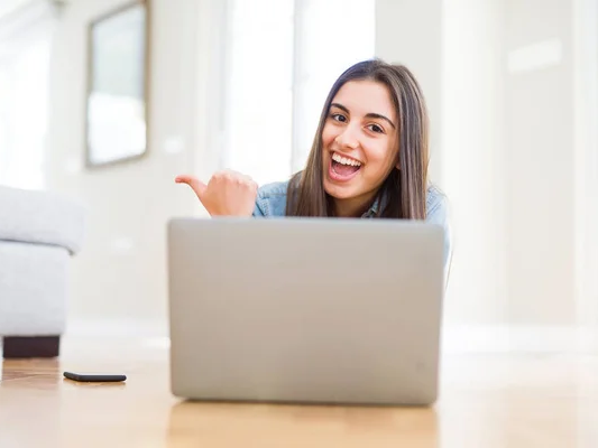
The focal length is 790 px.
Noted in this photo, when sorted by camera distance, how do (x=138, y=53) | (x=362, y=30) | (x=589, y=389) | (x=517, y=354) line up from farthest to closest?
(x=138, y=53), (x=362, y=30), (x=517, y=354), (x=589, y=389)

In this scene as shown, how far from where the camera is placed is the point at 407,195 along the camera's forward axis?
1.62m

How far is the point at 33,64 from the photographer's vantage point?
581cm

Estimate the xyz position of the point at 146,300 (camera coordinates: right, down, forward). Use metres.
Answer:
(-0.84, 0.43, 4.38)

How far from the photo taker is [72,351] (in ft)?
8.61

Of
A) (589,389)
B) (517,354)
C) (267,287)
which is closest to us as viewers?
(267,287)

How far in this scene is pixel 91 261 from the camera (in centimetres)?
488

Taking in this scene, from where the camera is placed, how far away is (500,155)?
3.09 meters

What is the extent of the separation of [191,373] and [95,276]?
13.3ft

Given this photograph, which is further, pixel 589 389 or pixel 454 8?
pixel 454 8

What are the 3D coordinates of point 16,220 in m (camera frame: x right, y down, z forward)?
(-0.76, -0.01, 2.13)

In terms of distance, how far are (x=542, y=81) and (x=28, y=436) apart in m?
2.60

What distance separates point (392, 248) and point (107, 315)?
407cm

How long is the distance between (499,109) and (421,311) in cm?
237

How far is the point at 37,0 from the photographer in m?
5.52

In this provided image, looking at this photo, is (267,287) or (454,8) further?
(454,8)

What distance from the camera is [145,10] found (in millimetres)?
4584

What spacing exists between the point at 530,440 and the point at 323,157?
3.13ft

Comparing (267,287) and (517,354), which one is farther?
(517,354)

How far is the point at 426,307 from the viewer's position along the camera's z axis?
2.93 feet

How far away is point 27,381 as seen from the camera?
1.41 meters

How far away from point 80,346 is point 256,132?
1.52 m

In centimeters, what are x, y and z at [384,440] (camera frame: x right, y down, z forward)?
(8, 21, 76)
